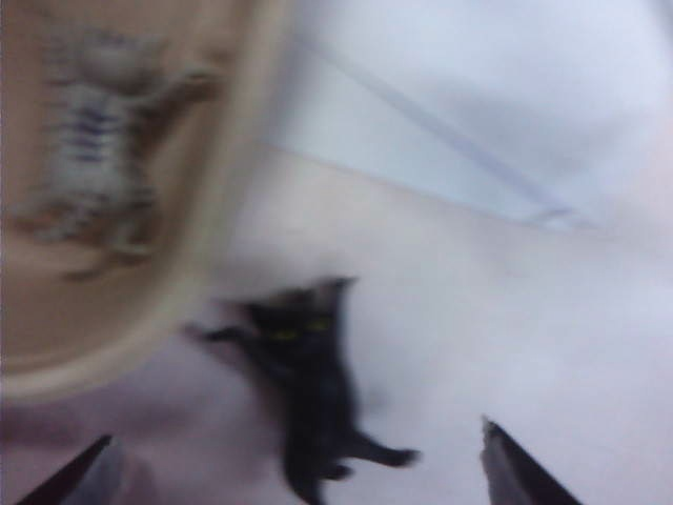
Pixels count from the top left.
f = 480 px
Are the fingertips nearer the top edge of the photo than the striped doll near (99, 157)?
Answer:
No.
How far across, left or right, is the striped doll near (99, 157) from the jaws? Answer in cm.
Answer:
Should be 5.0 cm to the left.
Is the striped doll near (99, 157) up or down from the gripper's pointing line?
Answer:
It's up.
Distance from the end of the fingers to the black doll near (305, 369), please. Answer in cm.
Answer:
About 3.4 cm.
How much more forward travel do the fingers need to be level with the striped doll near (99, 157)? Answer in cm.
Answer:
Around 4.7 cm to go.
